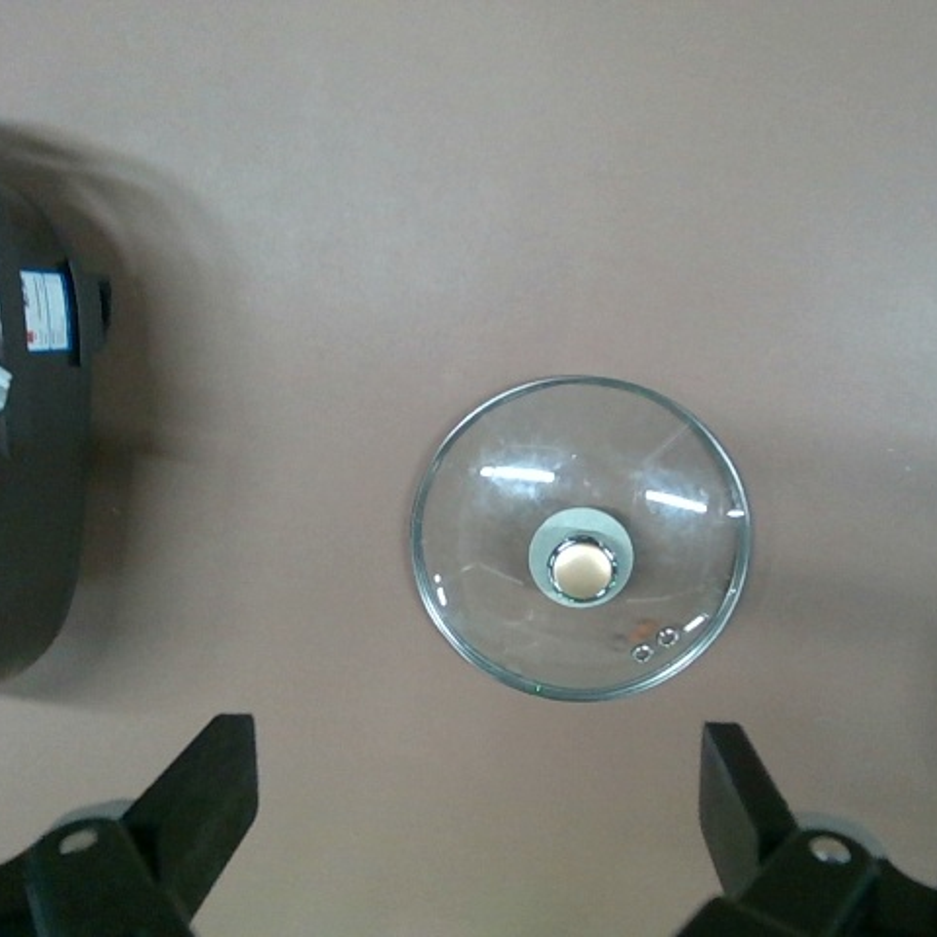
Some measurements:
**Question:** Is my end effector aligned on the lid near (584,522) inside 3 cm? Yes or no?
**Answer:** no

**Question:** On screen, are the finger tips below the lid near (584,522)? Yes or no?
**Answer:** yes

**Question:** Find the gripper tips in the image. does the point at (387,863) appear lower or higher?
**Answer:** lower

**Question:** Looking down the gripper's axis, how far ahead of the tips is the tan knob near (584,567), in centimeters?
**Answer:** 32.0 cm

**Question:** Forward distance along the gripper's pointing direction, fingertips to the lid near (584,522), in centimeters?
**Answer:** 34.1 cm

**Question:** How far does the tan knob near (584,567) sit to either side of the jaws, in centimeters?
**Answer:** right: 4.6 cm

